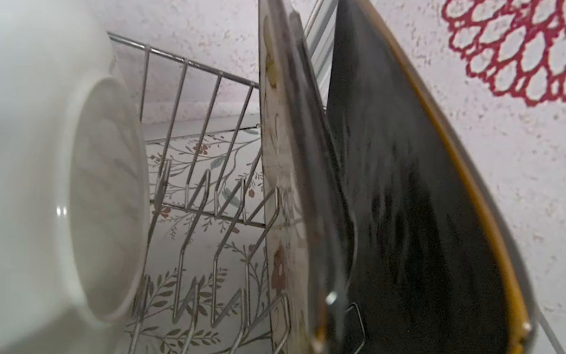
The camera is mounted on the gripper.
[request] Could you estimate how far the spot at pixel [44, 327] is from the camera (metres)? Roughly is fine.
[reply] Roughly 0.12 m
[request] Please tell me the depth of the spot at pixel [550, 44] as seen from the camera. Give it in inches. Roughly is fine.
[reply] Roughly 13 in
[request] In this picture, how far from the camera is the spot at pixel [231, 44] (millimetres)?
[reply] Roughly 420 mm
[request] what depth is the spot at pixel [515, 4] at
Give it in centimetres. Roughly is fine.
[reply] Roughly 34 cm
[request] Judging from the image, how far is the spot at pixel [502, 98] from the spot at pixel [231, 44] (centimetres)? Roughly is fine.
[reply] Roughly 28 cm
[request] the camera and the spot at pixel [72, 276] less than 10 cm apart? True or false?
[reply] False
